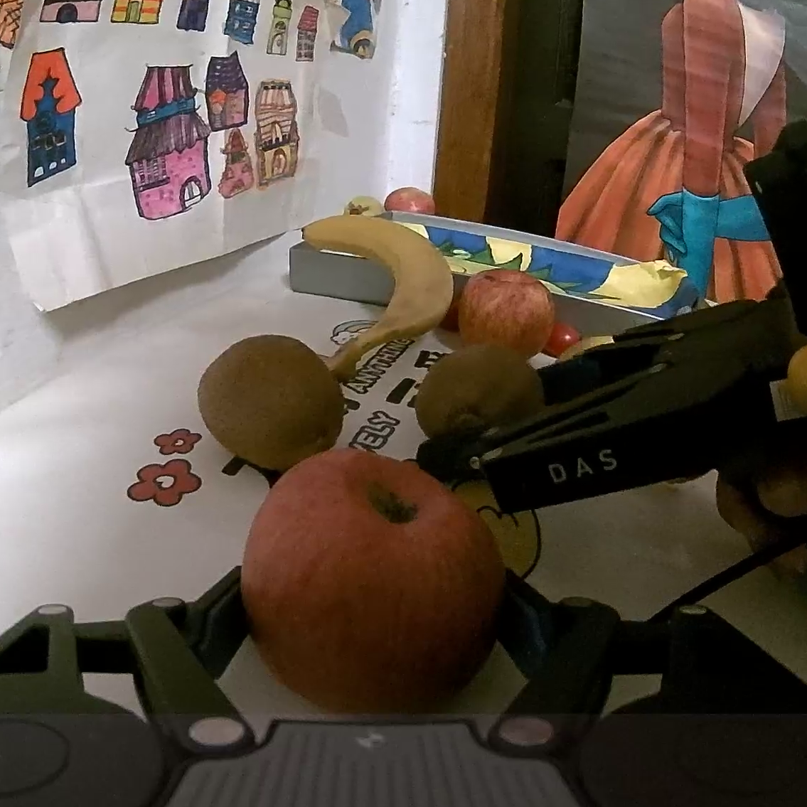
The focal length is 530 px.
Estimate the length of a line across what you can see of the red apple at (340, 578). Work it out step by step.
True size ≈ 6.0 cm
Opposite edges: (242, 560), (497, 609)
Size in pixels = √((497 - 242)² + (609 - 560)²) = 260 px
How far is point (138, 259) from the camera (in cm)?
30.2
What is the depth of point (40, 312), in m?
0.252
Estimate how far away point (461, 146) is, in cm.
63.0
